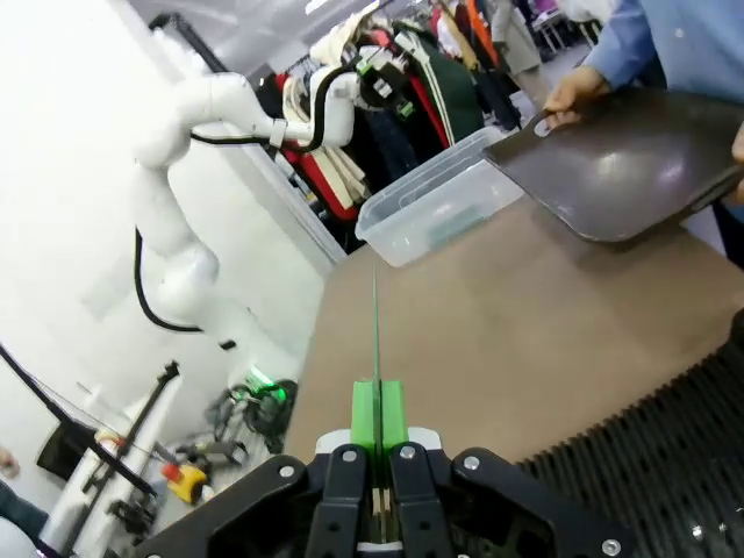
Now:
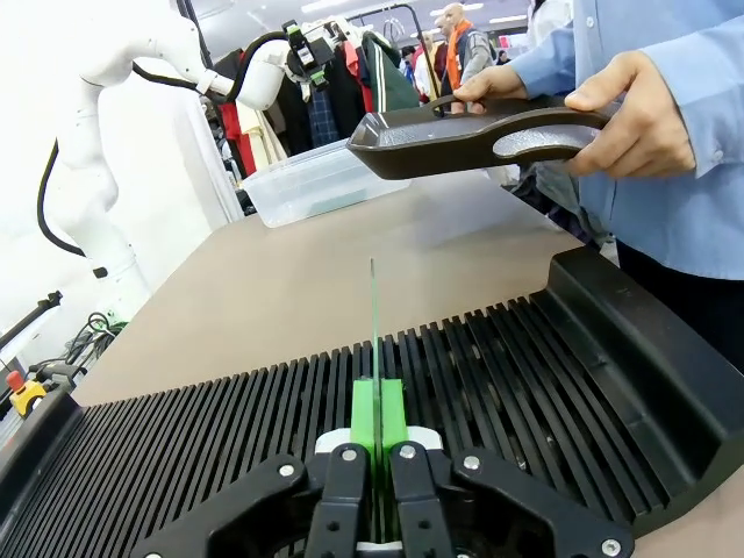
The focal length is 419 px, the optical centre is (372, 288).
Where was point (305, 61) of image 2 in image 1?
[384, 93]
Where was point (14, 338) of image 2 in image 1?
[146, 421]
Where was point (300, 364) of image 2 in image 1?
[541, 454]
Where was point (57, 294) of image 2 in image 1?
[173, 365]
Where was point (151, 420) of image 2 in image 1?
hidden
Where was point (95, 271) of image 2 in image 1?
[223, 345]
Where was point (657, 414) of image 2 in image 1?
out of view
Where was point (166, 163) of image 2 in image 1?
[238, 203]
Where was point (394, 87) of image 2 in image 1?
[441, 70]
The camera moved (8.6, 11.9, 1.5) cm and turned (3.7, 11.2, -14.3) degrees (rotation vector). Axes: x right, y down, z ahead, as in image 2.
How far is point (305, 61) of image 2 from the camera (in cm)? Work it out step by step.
In image 1: (384, 93)
Lens distortion: too large to triangulate
Depth by eye ≈ 68.7 cm
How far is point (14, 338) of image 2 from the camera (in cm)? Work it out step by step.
In image 1: (146, 421)
Lens distortion: too large to triangulate
Depth by eye ≈ 90.1 cm
